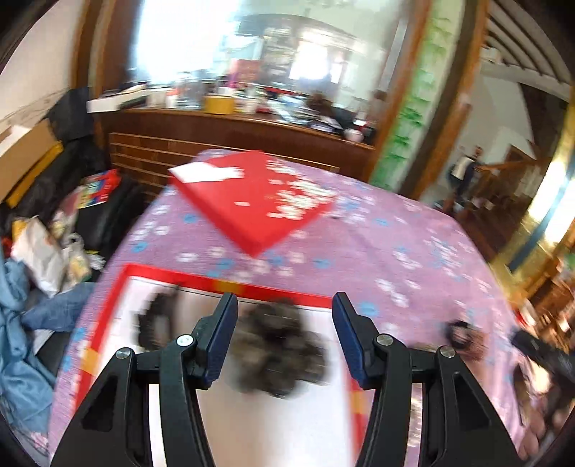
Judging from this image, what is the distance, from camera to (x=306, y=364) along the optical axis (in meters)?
0.162

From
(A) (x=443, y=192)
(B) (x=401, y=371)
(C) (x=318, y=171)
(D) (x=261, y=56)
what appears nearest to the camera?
(B) (x=401, y=371)

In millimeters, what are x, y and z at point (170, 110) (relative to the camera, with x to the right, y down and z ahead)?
(-386, -436, 574)

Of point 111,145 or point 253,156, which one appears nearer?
point 253,156

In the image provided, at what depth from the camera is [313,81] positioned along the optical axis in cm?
66.0

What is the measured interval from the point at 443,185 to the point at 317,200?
14.985ft

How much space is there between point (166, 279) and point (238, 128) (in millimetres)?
571

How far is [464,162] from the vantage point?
6.335 ft

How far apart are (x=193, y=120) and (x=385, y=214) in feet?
2.127

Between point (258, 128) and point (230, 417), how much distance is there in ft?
2.310

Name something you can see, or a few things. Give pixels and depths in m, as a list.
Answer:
- red lid [252, 201]: 0.344 m
- open red-rimmed box [108, 309]: 0.164 m
- purple flowered cover [395, 244]: 0.426 m

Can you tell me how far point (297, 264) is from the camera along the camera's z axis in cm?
32.2

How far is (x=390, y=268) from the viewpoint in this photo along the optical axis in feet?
1.200

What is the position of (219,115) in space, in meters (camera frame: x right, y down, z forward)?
(-0.211, -0.393, 0.593)

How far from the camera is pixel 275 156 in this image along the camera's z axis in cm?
69.4

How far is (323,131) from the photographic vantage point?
645 mm

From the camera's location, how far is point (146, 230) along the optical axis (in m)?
0.289

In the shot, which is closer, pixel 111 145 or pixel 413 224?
pixel 413 224
